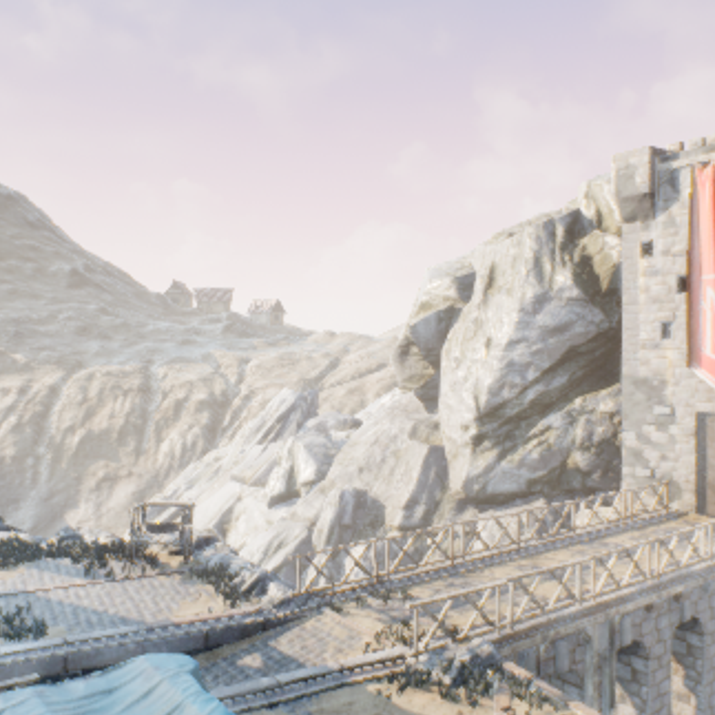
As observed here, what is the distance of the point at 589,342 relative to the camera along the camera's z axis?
3402 centimetres

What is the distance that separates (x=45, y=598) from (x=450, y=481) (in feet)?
82.9

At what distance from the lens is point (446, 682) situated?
1413 centimetres

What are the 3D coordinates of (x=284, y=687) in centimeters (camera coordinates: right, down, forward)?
(-144, 632, 1354)

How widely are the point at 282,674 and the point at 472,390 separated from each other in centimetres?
2466

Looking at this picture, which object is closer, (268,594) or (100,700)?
(100,700)

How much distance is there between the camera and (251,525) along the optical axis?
46014 mm

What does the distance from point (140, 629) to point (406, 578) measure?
748 centimetres

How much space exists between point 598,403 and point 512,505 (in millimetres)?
6582

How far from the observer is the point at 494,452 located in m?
36.2

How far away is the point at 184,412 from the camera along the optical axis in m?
66.6

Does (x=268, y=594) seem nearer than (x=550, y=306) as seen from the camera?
Yes

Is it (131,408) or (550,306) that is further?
(131,408)

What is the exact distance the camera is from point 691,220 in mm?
29064

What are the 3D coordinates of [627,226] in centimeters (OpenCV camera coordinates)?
(1126, -551, 3118)

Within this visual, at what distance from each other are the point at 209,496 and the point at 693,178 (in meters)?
36.7

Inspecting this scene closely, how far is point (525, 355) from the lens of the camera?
35.2 meters

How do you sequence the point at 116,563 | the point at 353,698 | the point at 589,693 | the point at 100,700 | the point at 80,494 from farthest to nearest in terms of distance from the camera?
the point at 80,494 → the point at 116,563 → the point at 589,693 → the point at 353,698 → the point at 100,700

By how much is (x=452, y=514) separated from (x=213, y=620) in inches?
919

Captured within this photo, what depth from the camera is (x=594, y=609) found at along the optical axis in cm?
1855

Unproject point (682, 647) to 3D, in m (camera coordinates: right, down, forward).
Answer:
(9.82, 8.88, 22.83)

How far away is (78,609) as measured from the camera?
17252 millimetres

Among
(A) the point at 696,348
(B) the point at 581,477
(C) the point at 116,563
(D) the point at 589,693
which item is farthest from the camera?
(B) the point at 581,477
